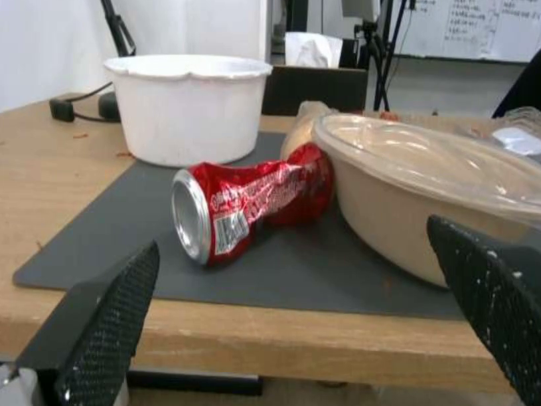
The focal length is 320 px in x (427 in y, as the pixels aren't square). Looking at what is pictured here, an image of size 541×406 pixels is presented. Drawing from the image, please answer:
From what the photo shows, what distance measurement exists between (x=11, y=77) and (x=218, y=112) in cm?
71.7

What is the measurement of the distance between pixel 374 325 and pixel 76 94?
32.27 inches

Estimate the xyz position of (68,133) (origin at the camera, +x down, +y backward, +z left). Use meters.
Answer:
(-0.086, -0.526, 0.335)

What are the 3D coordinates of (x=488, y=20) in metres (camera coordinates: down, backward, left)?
(-0.982, -2.355, -1.572)

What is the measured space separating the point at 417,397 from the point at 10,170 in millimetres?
1246

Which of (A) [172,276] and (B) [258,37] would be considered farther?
(B) [258,37]

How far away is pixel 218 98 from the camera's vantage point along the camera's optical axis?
1.261ft

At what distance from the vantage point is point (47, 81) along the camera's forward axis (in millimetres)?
788

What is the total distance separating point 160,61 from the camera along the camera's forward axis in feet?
1.74

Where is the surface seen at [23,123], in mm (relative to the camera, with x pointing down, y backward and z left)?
(-104, -553, 432)

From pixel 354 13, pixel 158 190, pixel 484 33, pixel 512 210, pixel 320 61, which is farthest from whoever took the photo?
pixel 484 33

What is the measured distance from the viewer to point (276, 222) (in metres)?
0.30

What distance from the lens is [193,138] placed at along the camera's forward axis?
396mm

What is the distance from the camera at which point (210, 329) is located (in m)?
0.20

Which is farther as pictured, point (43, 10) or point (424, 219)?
point (43, 10)

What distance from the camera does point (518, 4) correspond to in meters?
2.33

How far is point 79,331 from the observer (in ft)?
0.24

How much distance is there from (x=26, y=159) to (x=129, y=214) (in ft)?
0.74

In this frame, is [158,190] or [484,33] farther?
[484,33]

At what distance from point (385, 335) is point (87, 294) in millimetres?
174

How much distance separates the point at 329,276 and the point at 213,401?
99.1 cm

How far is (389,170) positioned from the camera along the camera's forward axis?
203 mm

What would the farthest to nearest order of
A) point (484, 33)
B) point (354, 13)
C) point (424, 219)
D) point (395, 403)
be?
point (484, 33) → point (354, 13) → point (395, 403) → point (424, 219)
